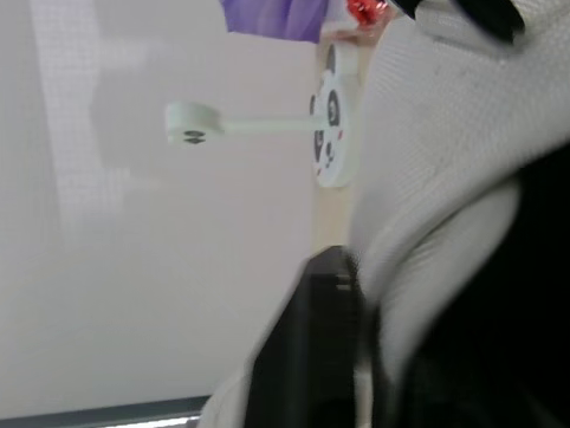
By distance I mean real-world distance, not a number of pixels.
<question>Please determine how far apart the point at [448, 396] and the point at [416, 257] are. Round it.</question>
<answer>2 cm</answer>
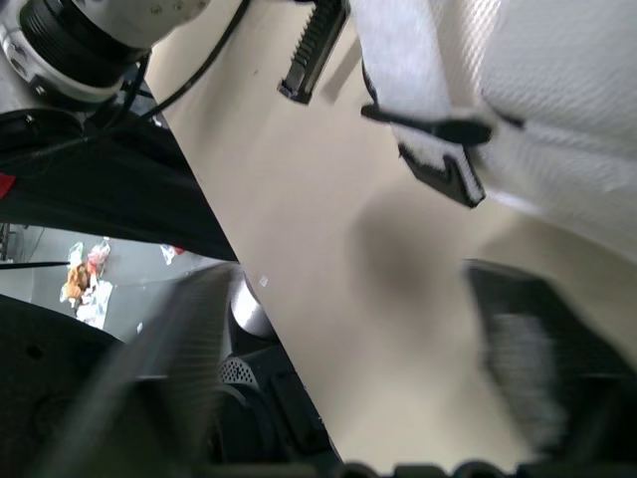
<question>Please determine how far apart the point at [363, 347] and the point at [621, 123] are. Round it.</question>
<answer>11 cm</answer>
